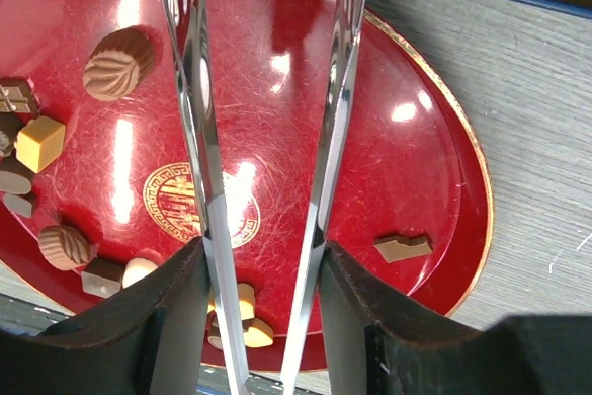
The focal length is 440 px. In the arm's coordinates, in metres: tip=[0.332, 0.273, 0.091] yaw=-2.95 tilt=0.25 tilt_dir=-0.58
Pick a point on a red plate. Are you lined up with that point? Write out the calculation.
Red plate: pixel (21, 13)
Going straight down, the gripper lands at: (294, 126)
Gap right in the picture ≈ -0.122 m
Gap up in the picture ≈ 0.047 m
Picture right, in the arm's axes = (cos(yaw), sin(yaw)) = (cos(-2.95), sin(-2.95)) = (-0.982, -0.190)
Picture up, in the arm's axes = (-sin(yaw), cos(yaw)) = (0.190, -0.982)
Move = gap right × picture right + gap up × picture up = -0.122 × (-0.982, -0.190) + 0.047 × (0.190, -0.982) = (0.129, -0.023) m
Goal = tip + move = (0.332, 0.273) + (0.129, -0.023) = (0.461, 0.250) m
Distance to move = √(0.129² + (-0.023)²) = 0.131 m
Lined up (within 0.02 m)? 0.131 ≥ 0.02, so no
